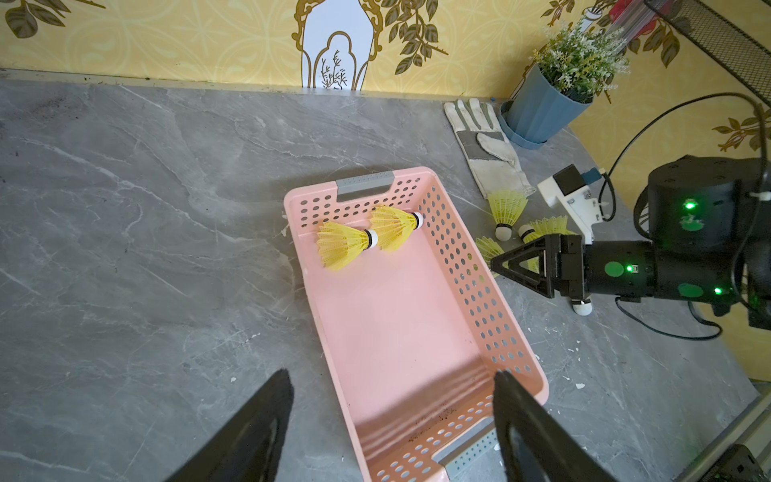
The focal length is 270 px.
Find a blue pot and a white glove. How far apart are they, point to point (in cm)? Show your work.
Blue pot: at (542, 111), depth ≈ 54.9 cm
White glove: at (488, 151), depth ≈ 56.4 cm
Offset across the image ≈ 12.7 cm
Depth offset = 56.4 - 54.9 = 1.5 cm
Total distance = sqrt(offset across the image^2 + depth offset^2) = sqrt(12.7^2 + 1.5^2) = 12.8 cm
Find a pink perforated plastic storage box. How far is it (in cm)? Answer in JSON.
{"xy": [419, 328], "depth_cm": 35.9}
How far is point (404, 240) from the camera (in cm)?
38.2
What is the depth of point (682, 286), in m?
0.227
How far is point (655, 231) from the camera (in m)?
0.227
